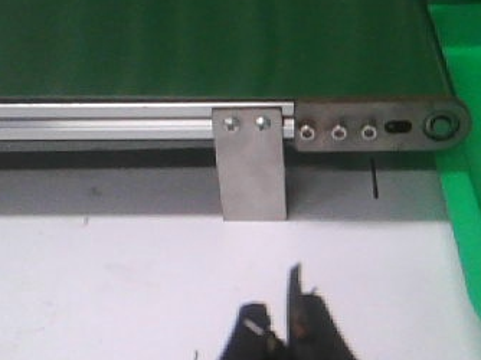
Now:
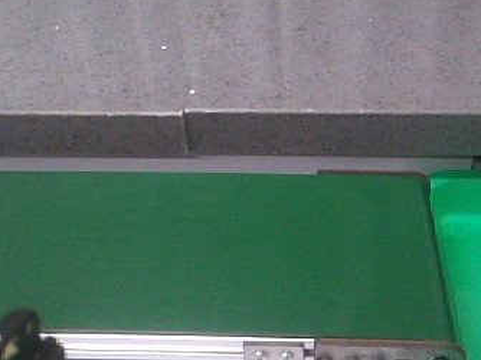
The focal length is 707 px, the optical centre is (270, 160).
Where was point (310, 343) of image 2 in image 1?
[289, 108]
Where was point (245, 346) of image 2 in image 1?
[214, 112]
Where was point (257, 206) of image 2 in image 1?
[230, 4]
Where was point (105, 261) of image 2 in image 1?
[54, 47]
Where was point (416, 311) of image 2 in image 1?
[413, 77]
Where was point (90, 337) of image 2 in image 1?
[31, 108]
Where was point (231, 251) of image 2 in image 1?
[199, 37]
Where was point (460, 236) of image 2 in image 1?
[459, 66]
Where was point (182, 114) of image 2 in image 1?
out of view
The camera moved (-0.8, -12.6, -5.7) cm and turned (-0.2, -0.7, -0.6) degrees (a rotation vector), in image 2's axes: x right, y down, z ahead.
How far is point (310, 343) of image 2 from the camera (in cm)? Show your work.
Match in image 1: (289, 108)
Lens distortion: small
Corrected for the turn = (289, 108) rotated by (0.2, 0.7, 0.6) degrees = (298, 106)
Disparity in y = 106 - 343 = -237 px
Pixels from centre = 106 - 160 = -54 px
Depth = (focal length * move down - pixels from centre * move ahead) / disparity = (707 * (-12.6) - (-54) * (-5.7)) / (-237) = (-8908.2 - 307.8) / (-237) = -9216 / (-237) = 38.9 cm
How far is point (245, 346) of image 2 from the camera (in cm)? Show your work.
Match in image 1: (214, 112)
Lens distortion: small
Corrected for the turn = (214, 112) rotated by (0.2, 0.7, 0.6) degrees = (223, 109)
Disparity in y = 109 - 346 = -237 px
Pixels from centre = 109 - 160 = -51 px
Depth = (focal length * move down - pixels from centre * move ahead) / disparity = (707 * (-12.6) - (-51) * (-5.7)) / (-237) = (-8908.2 - 290.7) / (-237) = -9198.9 / (-237) = 38.8 cm
